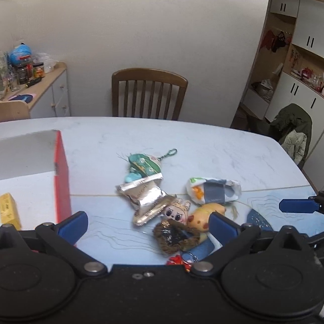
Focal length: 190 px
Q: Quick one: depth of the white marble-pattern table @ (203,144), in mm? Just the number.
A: 541
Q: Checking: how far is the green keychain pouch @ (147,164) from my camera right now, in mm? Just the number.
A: 381
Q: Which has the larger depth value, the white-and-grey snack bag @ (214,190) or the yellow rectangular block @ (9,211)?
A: white-and-grey snack bag
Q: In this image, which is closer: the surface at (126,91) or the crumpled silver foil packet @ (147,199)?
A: crumpled silver foil packet @ (147,199)
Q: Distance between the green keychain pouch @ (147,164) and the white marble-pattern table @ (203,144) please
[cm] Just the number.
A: 22.9
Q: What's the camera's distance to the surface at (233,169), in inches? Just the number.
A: 19.1
